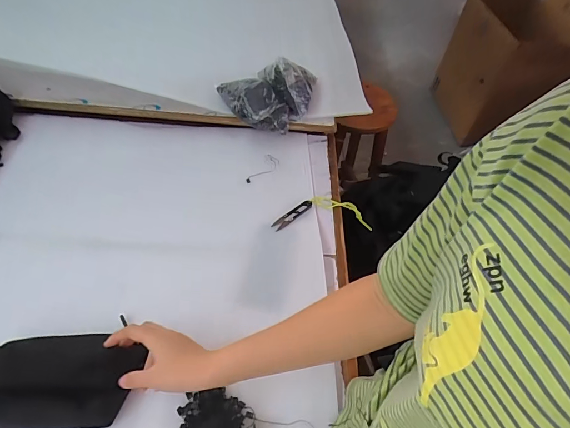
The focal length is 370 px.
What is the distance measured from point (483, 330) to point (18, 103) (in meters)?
0.956

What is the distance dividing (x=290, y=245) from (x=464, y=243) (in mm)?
448

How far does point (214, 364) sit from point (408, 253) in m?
0.249

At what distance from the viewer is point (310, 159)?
0.840 metres

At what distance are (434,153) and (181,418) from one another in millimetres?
2302

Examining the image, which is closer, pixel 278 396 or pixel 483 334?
pixel 483 334

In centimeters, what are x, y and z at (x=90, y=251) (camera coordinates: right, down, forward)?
(-32.9, 6.3, 63.1)

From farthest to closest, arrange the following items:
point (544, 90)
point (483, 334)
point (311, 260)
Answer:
point (544, 90), point (311, 260), point (483, 334)

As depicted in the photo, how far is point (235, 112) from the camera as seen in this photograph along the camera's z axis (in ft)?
2.645

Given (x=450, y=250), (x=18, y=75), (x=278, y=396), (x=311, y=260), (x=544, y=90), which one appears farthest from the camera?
(x=544, y=90)

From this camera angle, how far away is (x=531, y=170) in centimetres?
20.6

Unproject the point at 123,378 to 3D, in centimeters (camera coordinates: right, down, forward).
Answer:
(-19.4, 19.8, 45.0)

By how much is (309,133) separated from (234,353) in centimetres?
57.9

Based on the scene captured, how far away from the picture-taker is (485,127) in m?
2.475

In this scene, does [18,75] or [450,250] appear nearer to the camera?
[450,250]

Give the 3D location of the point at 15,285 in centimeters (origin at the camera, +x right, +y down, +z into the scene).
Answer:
(-42.8, 11.3, 59.4)

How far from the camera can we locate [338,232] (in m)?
0.706

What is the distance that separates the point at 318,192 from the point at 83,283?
45.7cm

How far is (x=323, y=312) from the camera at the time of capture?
15.60 inches

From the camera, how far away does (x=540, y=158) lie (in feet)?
0.664

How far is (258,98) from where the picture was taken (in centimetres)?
78.0

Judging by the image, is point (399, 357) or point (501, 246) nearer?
point (501, 246)

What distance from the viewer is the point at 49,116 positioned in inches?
32.08
